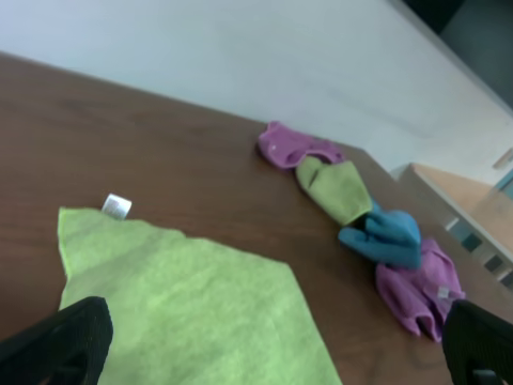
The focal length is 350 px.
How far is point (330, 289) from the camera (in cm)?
46.0
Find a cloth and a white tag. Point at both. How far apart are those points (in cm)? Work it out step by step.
Cloth: at (213, 324), depth ≈ 30.1 cm
White tag: at (118, 204), depth ≈ 32.2 cm
Difference in the image plane ≈ 13.9 cm
Depth difference = 32.2 − 30.1 = 2.1 cm
Total distance = √(difference in the image plane² + depth difference²) = √(13.9² + 2.1²) = 14.1 cm
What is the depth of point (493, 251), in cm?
116.1
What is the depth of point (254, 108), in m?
0.791
